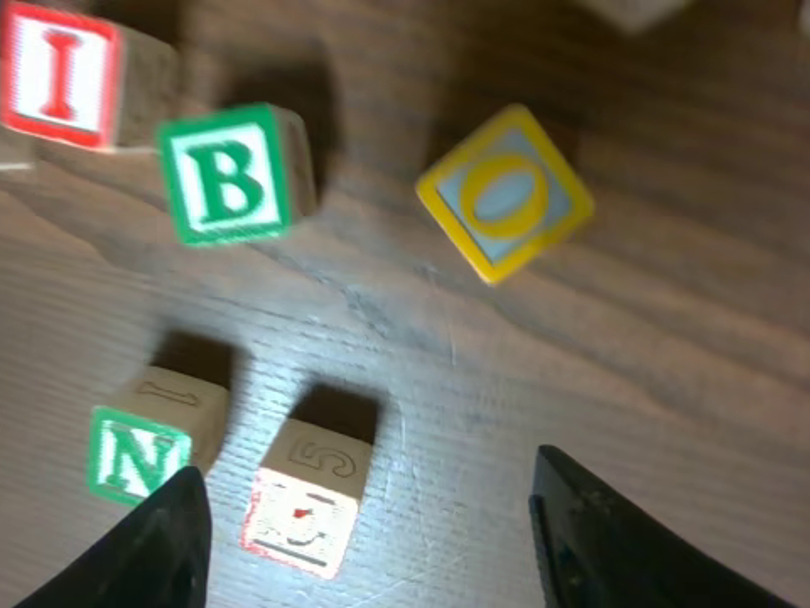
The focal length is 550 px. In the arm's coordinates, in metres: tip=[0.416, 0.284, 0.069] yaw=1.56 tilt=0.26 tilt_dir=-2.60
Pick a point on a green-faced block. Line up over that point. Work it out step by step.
Green-faced block: at (140, 450)
Where the gripper would land: (388, 363)
Gap right in the image ≈ -0.068 m
Gap up in the image ≈ -0.019 m
Image right, in the arm's axes = (cos(yaw), sin(yaw)) = (cos(1.56), sin(1.56)) = (0.011, 1.000)
Image up, in the arm's axes = (-sin(yaw), cos(yaw)) = (-1.000, 0.011)
Move = gap right × image right + gap up × image up = -0.068 × (0.011, 1.000) + (-0.019) × (-1.000, 0.011) = (0.018, -0.068) m
New position = tip + move = (0.416, 0.284) + (0.018, -0.068) = (0.434, 0.216) m
Length of the move = √(0.018² + (-0.068)²) = 0.070 m
Lined up already (within 0.02 m)? 0.070 ≥ 0.02, so no
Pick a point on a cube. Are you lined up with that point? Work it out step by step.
Cube: at (503, 195)
Where the gripper would land: (388, 363)
Gap right in the image ≈ 0.027 m
Gap up in the image ≈ 0.052 m
Image right, in the arm's axes = (cos(yaw), sin(yaw)) = (cos(1.56), sin(1.56)) = (0.011, 1.000)
Image up, in the arm's axes = (-sin(yaw), cos(yaw)) = (-1.000, 0.011)
Move = gap right × image right + gap up × image up = 0.027 × (0.011, 1.000) + 0.052 × (-1.000, 0.011) = (-0.052, 0.028) m
New position = tip + move = (0.416, 0.284) + (-0.052, 0.028) = (0.364, 0.312) m
Length of the move = √((-0.052)² + 0.028²) = 0.059 m
Lined up (within 0.02 m)? 0.059 ≥ 0.02, so no
